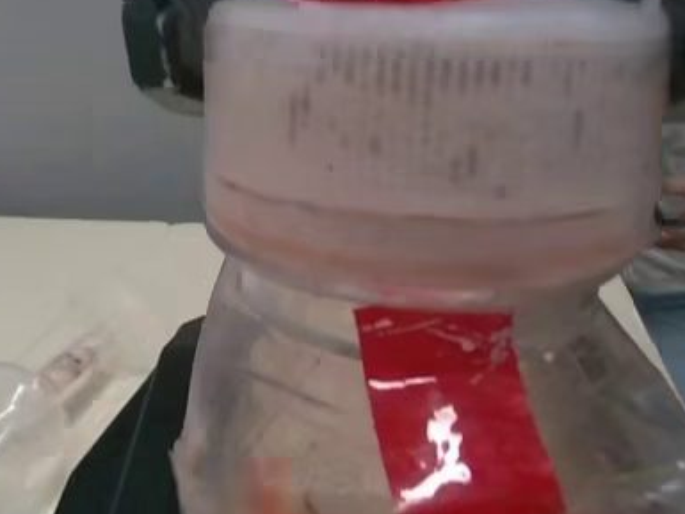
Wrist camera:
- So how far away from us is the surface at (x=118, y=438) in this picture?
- Roughly 6.8 centimeters from the viewpoint.
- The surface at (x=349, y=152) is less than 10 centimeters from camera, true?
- yes
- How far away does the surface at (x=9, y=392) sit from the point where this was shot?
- Close to 29.8 centimeters.
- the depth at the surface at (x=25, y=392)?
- Approximately 30.1 centimeters.
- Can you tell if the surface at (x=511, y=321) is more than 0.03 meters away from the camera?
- yes
